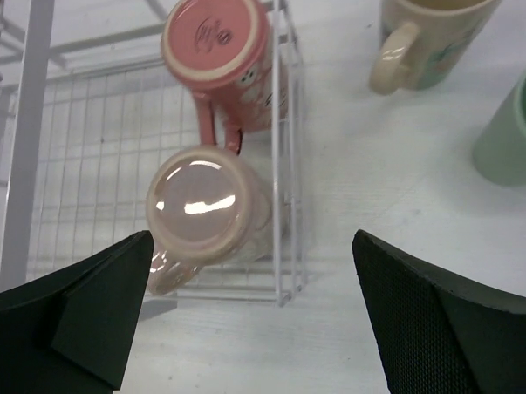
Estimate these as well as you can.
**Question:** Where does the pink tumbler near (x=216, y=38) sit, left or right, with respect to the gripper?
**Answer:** Left

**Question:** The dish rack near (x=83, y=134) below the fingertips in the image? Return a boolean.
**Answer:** False

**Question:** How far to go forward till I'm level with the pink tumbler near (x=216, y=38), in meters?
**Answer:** ~0.166 m

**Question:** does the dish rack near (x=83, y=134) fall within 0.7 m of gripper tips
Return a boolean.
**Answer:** True

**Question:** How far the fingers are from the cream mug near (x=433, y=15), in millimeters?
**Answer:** ~210 mm

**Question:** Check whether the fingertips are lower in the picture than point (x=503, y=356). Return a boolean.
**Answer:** False

